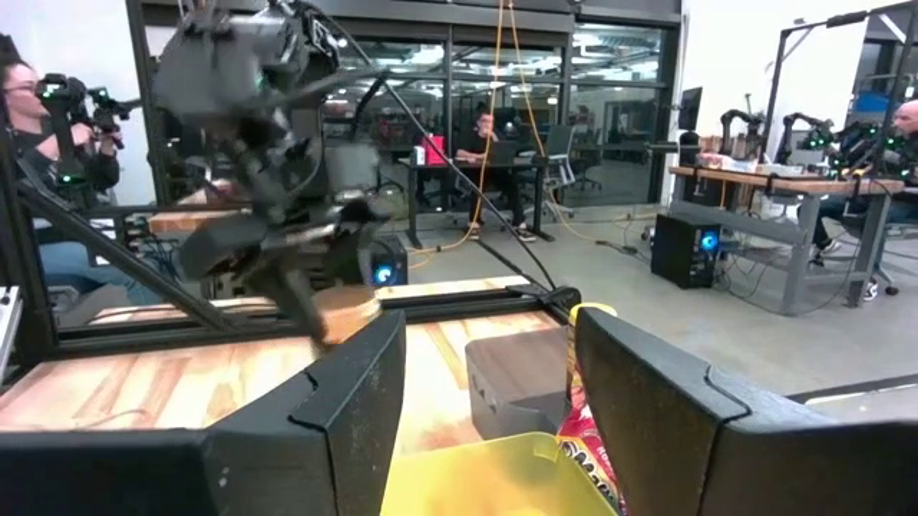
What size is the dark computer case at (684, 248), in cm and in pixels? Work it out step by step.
Real span ≈ 51.0 cm
Endpoints: (678, 286), (690, 220)
Apparent span = sqrt((690 - 678)^2 + (286 - 220)^2) = 67 px
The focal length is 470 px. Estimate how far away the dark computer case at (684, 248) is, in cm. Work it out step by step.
Distance from the camera = focal length * real span / apparent span = 470 * 51.0 / 67 = 357.8 cm
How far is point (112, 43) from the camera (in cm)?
279.5
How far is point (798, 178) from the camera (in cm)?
301.0
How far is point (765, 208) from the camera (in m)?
3.44
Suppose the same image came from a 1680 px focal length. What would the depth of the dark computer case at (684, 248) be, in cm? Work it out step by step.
Distance from the camera = focal length * real span / apparent span = 1680 * 51.0 / 67 = 1278.8 cm
